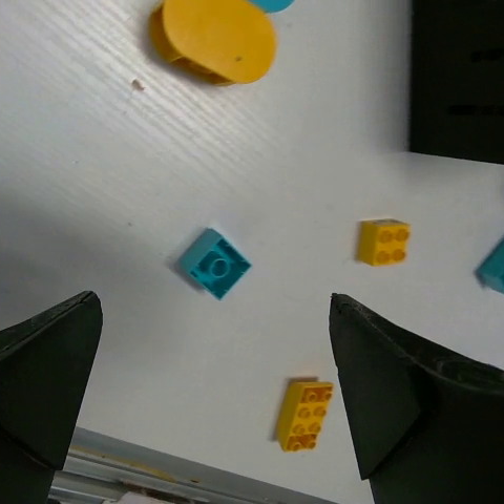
Question: The teal brick at column 215, row 264 is where the long orange brick at column 305, row 412 has to end up. Which way does it move, left or right?
Answer: Left.

Question: For reaching the teal brick at column 215, row 264, does the long orange brick at column 305, row 412 go up or down in the picture?
Answer: Up.

Question: Does pushing the gripper 4.7 centimeters ahead make its fingertips overshoot the long orange brick at column 305, row 412? True or false?
Answer: True.

